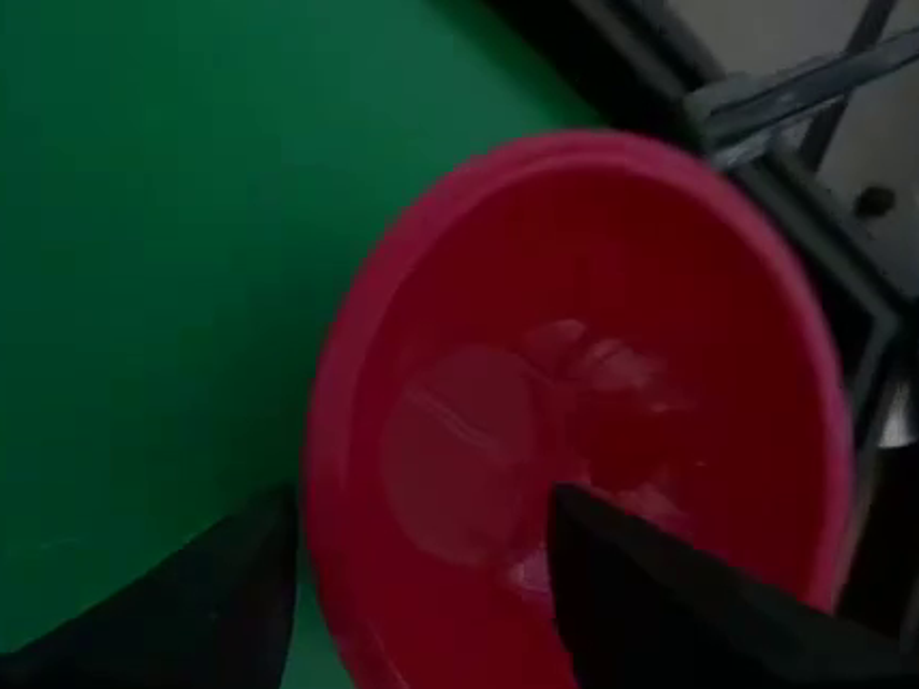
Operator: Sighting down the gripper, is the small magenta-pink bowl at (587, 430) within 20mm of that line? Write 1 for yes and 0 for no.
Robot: 0
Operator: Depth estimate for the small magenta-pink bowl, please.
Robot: Somewhere near 149mm.
